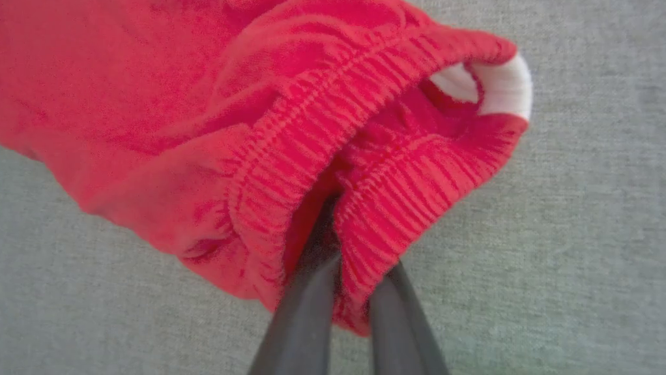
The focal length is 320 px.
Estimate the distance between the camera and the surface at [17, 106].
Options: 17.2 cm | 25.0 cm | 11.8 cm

17.2 cm

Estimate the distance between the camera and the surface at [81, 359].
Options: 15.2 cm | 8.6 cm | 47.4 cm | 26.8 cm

15.2 cm

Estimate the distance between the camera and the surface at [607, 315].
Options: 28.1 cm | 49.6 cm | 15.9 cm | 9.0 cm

9.0 cm

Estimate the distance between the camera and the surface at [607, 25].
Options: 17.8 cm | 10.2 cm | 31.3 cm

10.2 cm

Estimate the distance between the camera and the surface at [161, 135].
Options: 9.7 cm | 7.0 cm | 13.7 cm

13.7 cm

